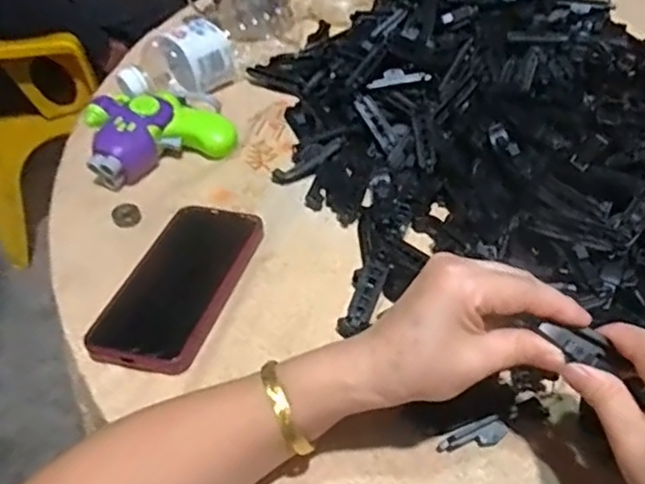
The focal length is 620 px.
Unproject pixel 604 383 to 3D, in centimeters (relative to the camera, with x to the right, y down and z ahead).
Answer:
(14.7, 7.3, 29.9)

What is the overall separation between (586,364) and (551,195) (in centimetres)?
17.9

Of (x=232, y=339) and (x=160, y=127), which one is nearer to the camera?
(x=232, y=339)

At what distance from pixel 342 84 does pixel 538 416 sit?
36.9 centimetres

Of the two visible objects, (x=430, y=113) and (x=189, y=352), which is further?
(x=430, y=113)

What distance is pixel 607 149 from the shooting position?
1.542ft

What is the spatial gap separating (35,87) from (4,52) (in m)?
0.122

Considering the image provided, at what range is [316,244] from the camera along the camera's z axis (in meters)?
0.533

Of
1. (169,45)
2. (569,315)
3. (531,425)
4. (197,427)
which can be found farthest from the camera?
(169,45)

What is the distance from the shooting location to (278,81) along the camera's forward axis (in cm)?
70.5

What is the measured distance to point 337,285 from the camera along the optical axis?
1.630 feet

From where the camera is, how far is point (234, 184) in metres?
0.593

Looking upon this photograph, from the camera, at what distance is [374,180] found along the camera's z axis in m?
0.562

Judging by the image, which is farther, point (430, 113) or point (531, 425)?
point (430, 113)

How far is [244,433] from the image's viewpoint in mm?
335

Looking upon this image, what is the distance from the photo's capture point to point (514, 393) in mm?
411

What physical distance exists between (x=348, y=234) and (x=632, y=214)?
0.755 feet

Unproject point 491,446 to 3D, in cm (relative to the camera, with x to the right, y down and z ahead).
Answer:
(11.1, 13.3, 38.3)

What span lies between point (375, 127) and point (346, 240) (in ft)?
0.412

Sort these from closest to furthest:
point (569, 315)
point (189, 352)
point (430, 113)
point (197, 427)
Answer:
point (569, 315) → point (197, 427) → point (189, 352) → point (430, 113)

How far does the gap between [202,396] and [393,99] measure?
367 millimetres

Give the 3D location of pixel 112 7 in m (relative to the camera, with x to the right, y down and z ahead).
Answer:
(-0.467, -0.532, 1.584)

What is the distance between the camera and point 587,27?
25.23 inches
